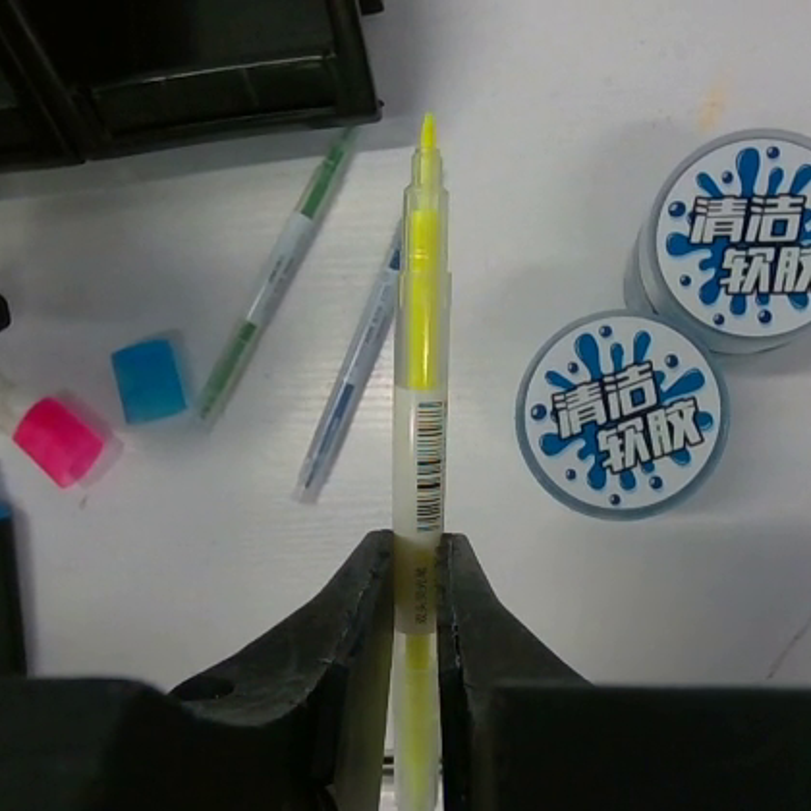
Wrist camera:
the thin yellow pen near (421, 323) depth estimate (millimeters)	131
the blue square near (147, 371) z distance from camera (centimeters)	31.3
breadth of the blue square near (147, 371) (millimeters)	27
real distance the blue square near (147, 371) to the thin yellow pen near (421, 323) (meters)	0.218
